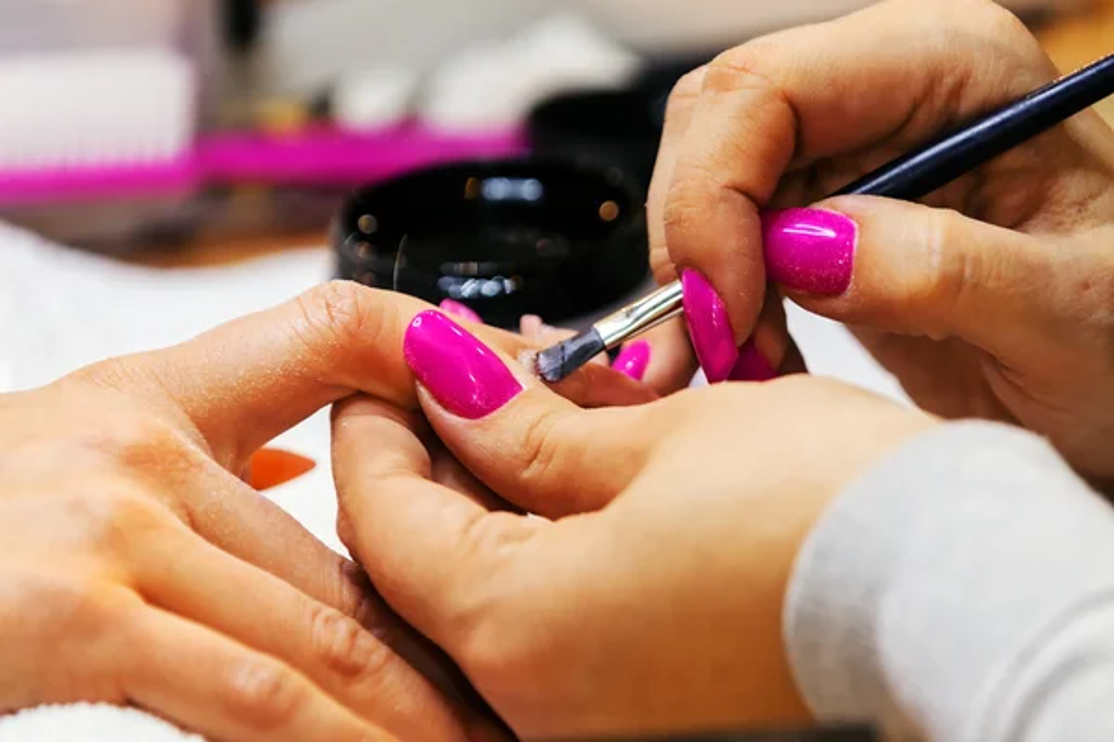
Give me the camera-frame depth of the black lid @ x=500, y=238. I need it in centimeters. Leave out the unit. 40.6
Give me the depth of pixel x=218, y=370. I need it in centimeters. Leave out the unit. 27.8
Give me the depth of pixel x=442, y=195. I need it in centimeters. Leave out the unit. 41.1
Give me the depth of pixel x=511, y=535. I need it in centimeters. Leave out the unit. 24.0
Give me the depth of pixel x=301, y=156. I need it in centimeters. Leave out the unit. 49.5
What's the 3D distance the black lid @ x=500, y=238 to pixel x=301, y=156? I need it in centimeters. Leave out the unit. 11.0
